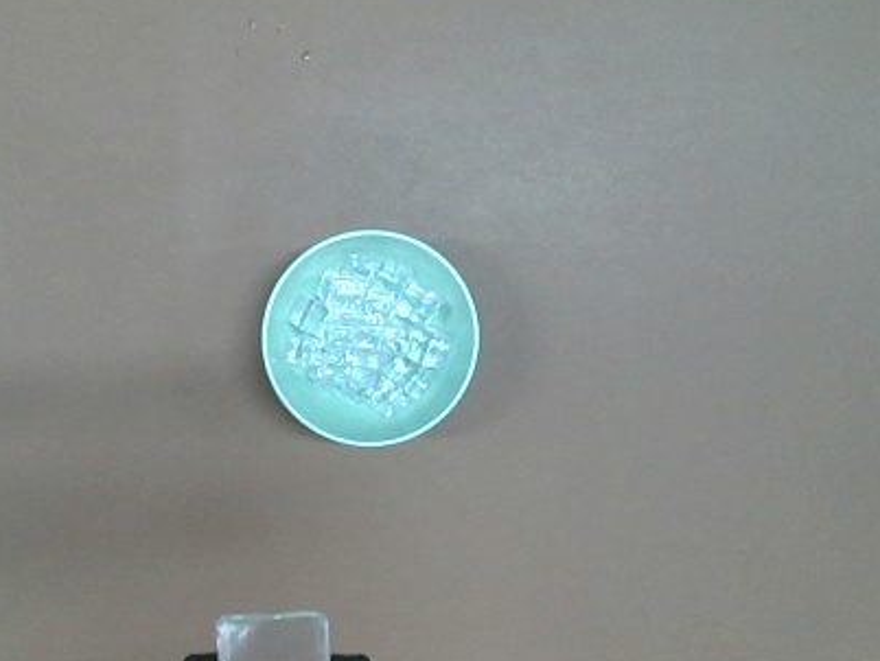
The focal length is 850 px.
Is the width of the pale green bowl above 20cm? Answer in JSON. Answer: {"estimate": false}
What depth would a depth sensor at the camera report for the pale green bowl (cm)? Answer in JSON. Answer: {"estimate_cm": 55.7}
